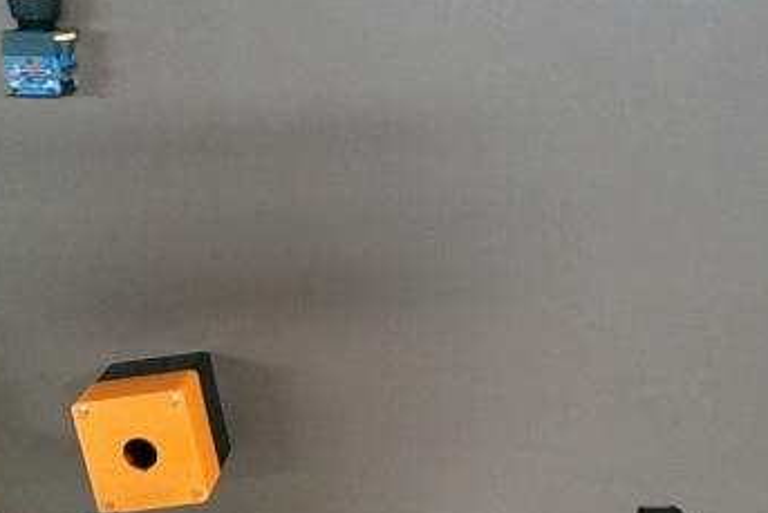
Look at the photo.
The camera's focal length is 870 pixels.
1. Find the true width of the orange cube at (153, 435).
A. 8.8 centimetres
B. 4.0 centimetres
A
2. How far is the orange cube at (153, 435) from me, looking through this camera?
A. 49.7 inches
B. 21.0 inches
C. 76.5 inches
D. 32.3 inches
B
